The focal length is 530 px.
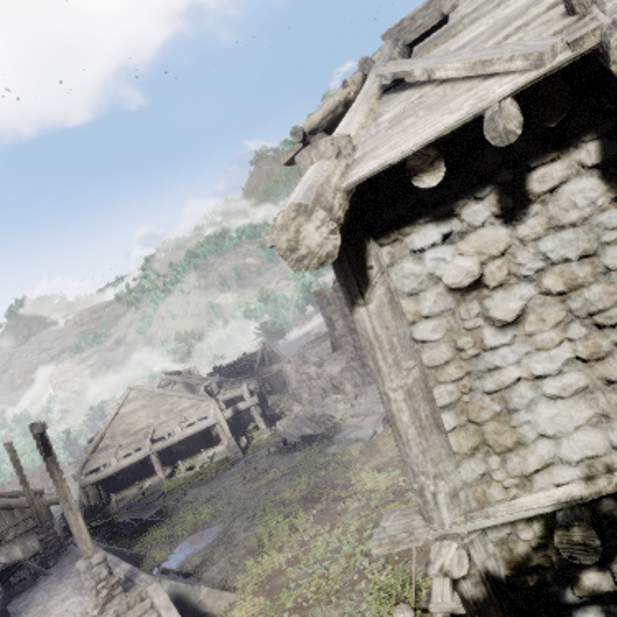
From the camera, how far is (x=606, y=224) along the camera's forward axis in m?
3.60

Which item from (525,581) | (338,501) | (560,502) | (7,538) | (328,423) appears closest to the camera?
(560,502)

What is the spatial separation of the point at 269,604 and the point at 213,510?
10671mm

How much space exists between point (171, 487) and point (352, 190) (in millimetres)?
30913

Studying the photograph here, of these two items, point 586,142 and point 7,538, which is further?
point 7,538

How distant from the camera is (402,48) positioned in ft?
26.9

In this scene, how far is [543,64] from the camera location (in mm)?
3083

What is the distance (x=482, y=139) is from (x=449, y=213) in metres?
0.63

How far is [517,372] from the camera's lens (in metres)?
4.07

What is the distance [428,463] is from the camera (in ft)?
14.5

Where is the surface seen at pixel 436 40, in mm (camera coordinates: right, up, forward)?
(1681, 3498, 6485)

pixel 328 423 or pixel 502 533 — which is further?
pixel 328 423

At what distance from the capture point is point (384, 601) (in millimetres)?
10856

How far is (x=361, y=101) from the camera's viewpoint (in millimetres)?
5826

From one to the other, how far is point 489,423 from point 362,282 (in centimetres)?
154

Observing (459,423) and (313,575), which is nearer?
(459,423)

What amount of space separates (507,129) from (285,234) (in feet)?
5.70

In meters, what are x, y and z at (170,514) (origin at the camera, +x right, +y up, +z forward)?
(-6.25, -9.38, 25.77)

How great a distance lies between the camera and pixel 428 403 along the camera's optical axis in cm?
440

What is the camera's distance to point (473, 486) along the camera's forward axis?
14.3ft

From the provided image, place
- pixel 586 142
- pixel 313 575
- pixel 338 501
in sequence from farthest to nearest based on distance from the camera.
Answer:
pixel 338 501, pixel 313 575, pixel 586 142

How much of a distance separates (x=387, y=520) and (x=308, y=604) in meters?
8.76

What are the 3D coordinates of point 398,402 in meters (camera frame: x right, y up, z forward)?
(0.78, -0.77, 4.45)
